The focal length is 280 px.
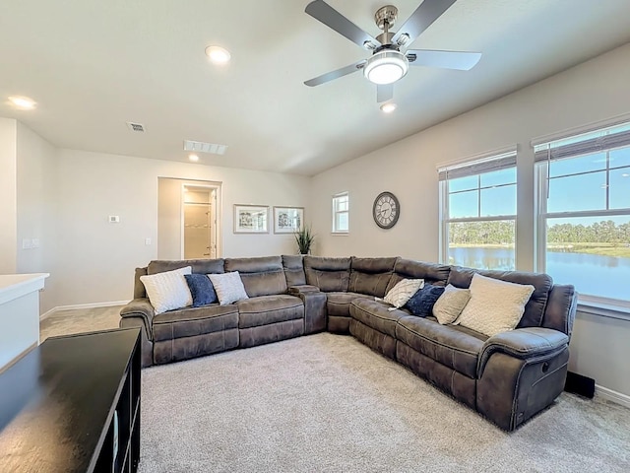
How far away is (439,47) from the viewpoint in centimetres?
214

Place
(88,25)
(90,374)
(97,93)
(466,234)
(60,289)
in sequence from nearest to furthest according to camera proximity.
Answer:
1. (90,374)
2. (88,25)
3. (97,93)
4. (466,234)
5. (60,289)

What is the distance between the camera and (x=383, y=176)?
15.1 feet

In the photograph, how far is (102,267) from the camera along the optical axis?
482cm

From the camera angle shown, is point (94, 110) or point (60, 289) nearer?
point (94, 110)

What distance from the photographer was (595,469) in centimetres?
149

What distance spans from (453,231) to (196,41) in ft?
10.8

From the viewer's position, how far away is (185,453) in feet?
5.22

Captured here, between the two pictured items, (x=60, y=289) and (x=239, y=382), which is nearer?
(x=239, y=382)

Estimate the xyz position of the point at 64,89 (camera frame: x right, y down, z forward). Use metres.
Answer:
(-2.39, -1.41, 2.71)

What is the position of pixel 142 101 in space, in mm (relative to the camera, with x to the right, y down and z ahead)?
(-1815, -1411, 2979)

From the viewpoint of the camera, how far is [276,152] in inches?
191

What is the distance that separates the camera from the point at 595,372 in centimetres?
224

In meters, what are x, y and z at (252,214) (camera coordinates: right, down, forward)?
(-1.35, -0.48, 6.14)

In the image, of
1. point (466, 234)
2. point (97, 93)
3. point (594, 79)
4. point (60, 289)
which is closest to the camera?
point (594, 79)

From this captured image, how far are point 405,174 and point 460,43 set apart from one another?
7.10 feet

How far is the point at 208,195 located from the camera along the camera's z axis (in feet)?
22.9

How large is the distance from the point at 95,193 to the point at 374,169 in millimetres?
4699

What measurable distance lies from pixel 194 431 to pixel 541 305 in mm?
2632

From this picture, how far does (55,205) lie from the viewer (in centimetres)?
448

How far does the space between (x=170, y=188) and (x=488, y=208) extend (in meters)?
5.94

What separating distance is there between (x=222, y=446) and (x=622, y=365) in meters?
2.88

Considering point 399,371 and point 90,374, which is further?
point 399,371
